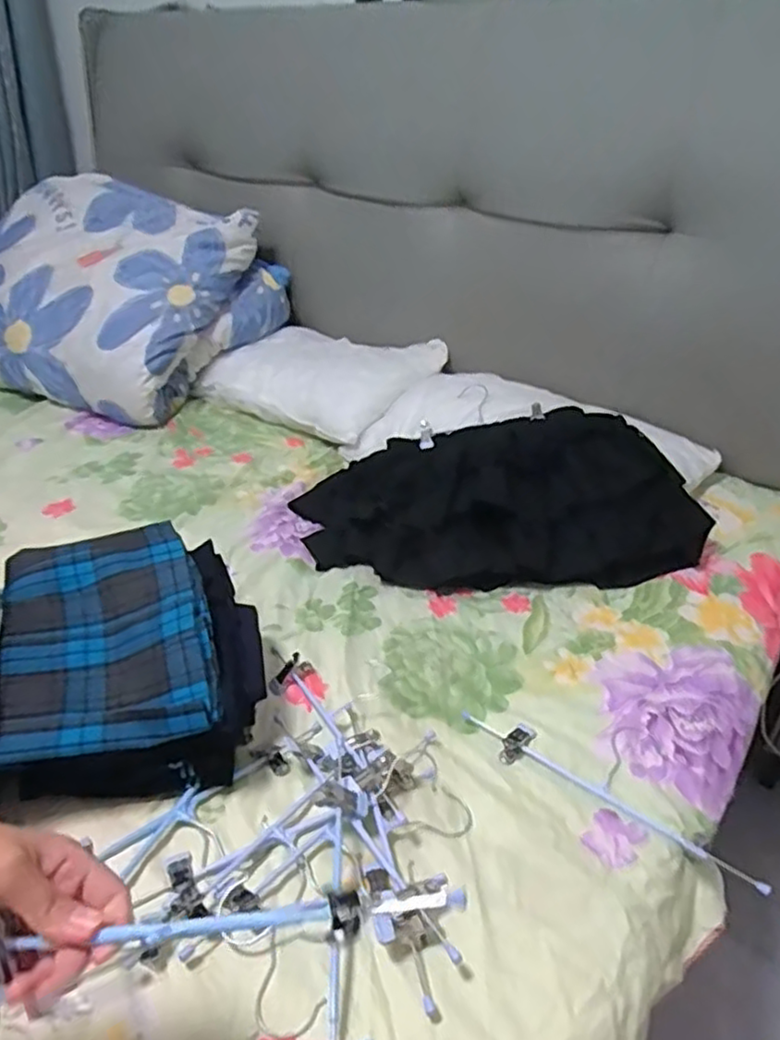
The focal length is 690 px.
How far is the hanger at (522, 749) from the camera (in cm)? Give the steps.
Endpoints: (502, 748), (772, 888)
True span ≈ 30.4 cm
Apparent span = √((772 − 502)² + (888 − 748)²) = 304 px
Depth = focal length × true span ÷ apparent span = 690 × 30.4 ÷ 304 = 69.0 cm
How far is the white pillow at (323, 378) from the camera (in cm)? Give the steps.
Endpoints: (196, 392), (447, 350)
True span ≈ 49.1 cm
Apparent span = √((447 − 196)² + (392 − 350)²) = 254 px
Depth = focal length × true span ÷ apparent span = 690 × 49.1 ÷ 254 = 133.4 cm
